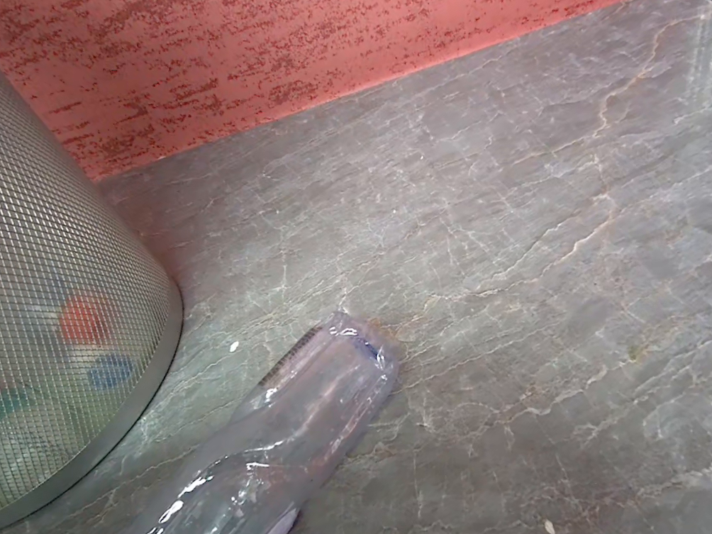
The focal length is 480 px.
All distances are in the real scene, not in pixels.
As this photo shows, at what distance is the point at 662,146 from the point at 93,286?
1.263 ft

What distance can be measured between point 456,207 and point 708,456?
0.224m

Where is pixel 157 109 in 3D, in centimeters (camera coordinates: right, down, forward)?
(-20.5, -15.6, 57.1)

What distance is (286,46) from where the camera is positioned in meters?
0.524

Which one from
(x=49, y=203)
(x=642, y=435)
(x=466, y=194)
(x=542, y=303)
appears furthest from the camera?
(x=466, y=194)

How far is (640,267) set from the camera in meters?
0.265

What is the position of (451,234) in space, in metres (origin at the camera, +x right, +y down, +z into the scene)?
(0.071, -0.022, 0.342)

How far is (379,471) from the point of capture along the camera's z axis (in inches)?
9.84

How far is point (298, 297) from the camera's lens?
0.358 metres

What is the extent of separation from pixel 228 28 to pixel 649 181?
415mm

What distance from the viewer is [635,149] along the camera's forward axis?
1.076ft

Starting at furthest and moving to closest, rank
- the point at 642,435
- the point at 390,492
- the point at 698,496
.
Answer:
the point at 390,492, the point at 642,435, the point at 698,496

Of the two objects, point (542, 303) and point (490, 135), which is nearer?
point (542, 303)

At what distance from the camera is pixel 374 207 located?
1.288 feet

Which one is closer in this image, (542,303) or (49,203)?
(542,303)

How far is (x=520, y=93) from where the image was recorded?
420 mm

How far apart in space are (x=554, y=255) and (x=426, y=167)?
144mm

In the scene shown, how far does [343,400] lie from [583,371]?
129mm

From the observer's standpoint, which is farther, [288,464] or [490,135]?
[490,135]

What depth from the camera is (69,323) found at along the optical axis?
0.988 feet

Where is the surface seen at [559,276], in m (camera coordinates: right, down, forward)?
(0.128, 0.006, 0.283)

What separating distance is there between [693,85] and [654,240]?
161 millimetres

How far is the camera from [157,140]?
595 mm
